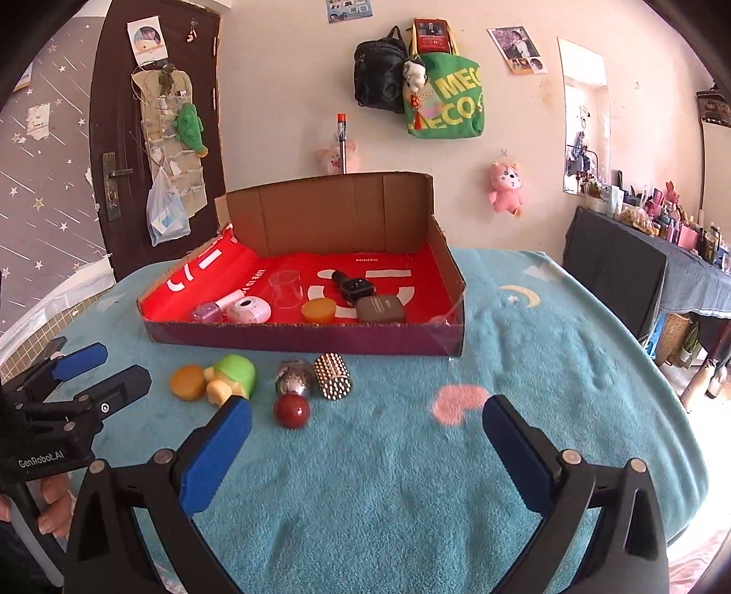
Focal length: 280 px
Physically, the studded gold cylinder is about 0.04 m in length.
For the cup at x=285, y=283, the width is 0.03 m.
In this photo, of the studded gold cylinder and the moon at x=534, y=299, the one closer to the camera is the studded gold cylinder.
